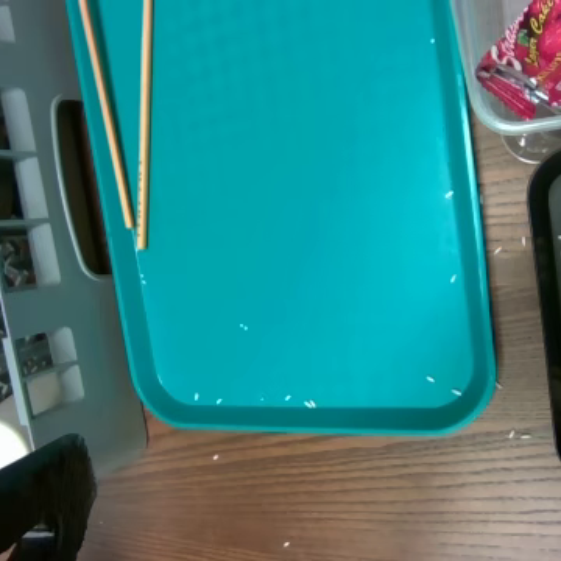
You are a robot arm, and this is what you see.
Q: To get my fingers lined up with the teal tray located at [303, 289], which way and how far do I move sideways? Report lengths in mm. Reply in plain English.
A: Lining my fingers up with the teal tray located at [303, 289] takes a sideways move of 23 millimetres left.
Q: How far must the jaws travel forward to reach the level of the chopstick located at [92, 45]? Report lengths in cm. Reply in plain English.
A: The gripper's remaining advance to be level with the chopstick located at [92, 45] is 37.0 centimetres.
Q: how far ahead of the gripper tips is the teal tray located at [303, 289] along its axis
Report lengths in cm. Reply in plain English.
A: The forward offset of the teal tray located at [303, 289] from the gripper's fingertips along the gripper's axis is 26.3 centimetres.
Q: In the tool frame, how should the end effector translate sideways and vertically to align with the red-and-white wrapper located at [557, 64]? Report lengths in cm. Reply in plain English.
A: The sideways and vertical offset from the gripper's axis to the red-and-white wrapper located at [557, 64] is 9.4 centimetres right and 6.5 centimetres up.
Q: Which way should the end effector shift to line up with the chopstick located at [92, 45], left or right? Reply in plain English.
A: To grasp the chopstick located at [92, 45], the jaws have to slide left.
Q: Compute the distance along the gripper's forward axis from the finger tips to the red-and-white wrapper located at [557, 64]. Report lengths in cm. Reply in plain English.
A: Counting only the direction the gripper points, the red-and-white wrapper located at [557, 64] is ahead of the jaw tips by 16.0 centimetres.
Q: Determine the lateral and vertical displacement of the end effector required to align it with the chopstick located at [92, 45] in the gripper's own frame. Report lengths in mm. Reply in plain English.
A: The sideways and vertical offset from the gripper's axis to the chopstick located at [92, 45] is 195 millimetres left and 74 millimetres up.
